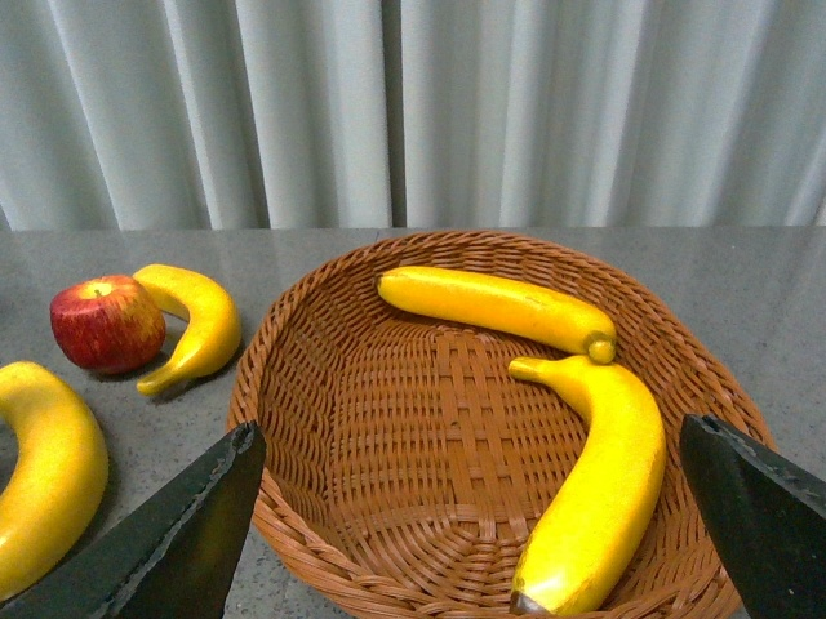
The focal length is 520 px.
If a hook dragged the banana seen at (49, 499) horizontally until it lined up with the picture's centre, would it move right or left? right
If this photo were flipped left-to-right, on which side would the banana appear, left or right? right
